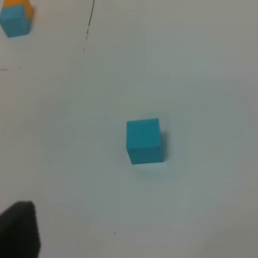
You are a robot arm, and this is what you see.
[INFO] the cyan cube at <144, 140> width across: 4.1 cm
[INFO] the cyan cube at <144, 140> camera depth: 38.6 cm
